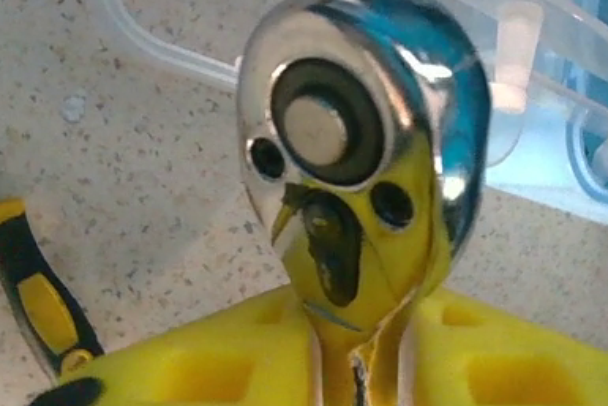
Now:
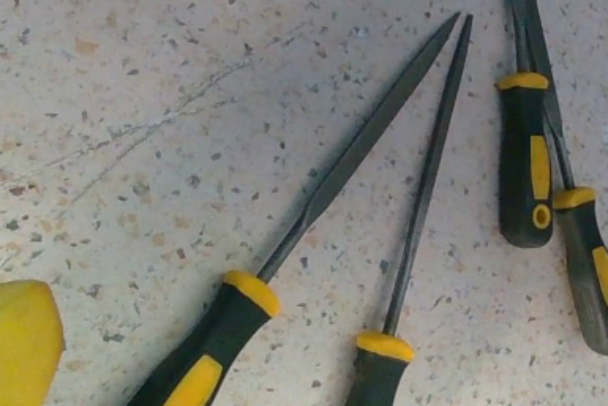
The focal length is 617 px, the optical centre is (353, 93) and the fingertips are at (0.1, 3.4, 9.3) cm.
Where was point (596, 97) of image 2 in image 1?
[44, 65]
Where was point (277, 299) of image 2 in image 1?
out of view
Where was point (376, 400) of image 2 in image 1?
out of view
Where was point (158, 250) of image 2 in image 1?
out of view
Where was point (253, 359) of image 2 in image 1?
out of view
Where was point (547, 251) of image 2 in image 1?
out of view
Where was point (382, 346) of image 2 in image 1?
out of view
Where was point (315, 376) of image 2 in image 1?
out of view
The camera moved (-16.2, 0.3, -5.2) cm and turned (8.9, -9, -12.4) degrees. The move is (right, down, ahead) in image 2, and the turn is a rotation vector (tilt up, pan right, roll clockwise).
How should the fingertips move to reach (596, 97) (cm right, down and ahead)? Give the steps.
Match in image 1: (44, 65)
Lens distortion: small
Corrected for the turn = (44, 65) rotated by (-8.9, 9, 12.4) degrees = (159, 108)
Parallax in x = 159 - 596 = -437 px
Pixels from centre = 159 - 353 = -194 px
Depth = (focal length × move right - pixels from centre × move ahead) / parallax = (617 × (-16.2) - (-194) × (-5.2)) / (-437) = (-9995.4 - 1008.8) / (-437) = -11004.2 / (-437) = 25.2 cm
Right of the camera = (x - centre x) × depth / focal length = (596 - 353) × 25.2 / 617 = 9.9 cm
Down from the camera = (y - centre y) × depth / focal length = (97 - 93) × 25.2 / 617 = 0.2 cm
Offset = (right, down, depth) - fingertips = (9.9, 0.2, 25.2) - (0.1, 3.4, 9.3) = (9.8, -3.2, 15.9) cm
Between the fingers? no
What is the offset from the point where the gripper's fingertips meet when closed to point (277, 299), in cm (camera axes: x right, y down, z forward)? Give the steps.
Match in image 1: out of view, so can't triangulate
Depth ≈ 16.6 cm
Right of the camera = (x - centre x) × depth / focal length = (277 - 353) × 16.6 / 617 = -2.0 cm
Down from the camera = (y - centre y) × depth / focal length = (299 - 93) × 16.6 / 617 = 5.5 cm
Offset = (right, down, depth) - fingertips = (-2.0, 5.5, 16.6) - (0.1, 3.4, 9.3) = (-2.1, 2.1, 7.3) cm
Between the fingers? no
